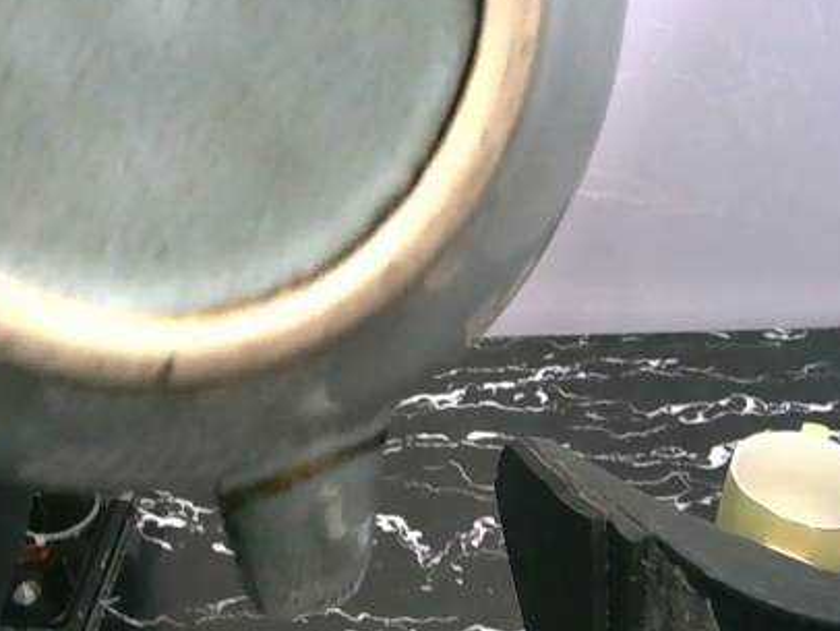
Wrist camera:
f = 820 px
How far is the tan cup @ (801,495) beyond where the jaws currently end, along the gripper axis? about 15.0 cm
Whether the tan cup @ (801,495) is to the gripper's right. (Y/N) Y
